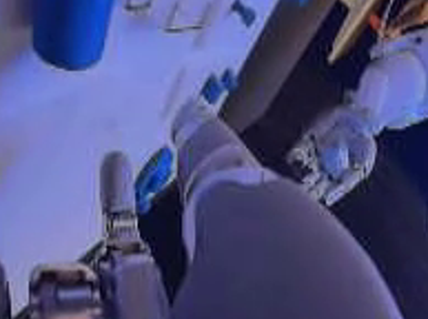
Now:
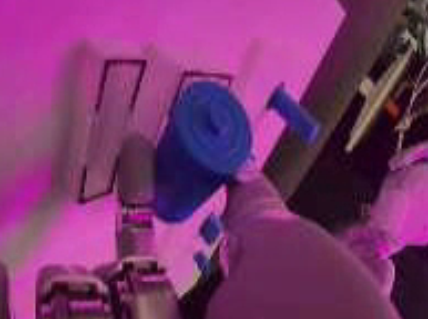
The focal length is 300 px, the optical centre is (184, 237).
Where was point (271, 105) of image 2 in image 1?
out of view
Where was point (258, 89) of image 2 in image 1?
out of view
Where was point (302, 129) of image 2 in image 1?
out of view
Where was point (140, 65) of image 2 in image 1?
out of view
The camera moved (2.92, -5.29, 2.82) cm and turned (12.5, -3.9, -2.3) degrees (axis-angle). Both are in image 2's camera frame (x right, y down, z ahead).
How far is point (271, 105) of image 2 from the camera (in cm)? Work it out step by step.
In image 1: out of view, so can't triangulate
Depth ≈ 22.5 cm
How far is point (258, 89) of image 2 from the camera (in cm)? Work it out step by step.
In image 1: out of view, so can't triangulate
Depth ≈ 21.2 cm
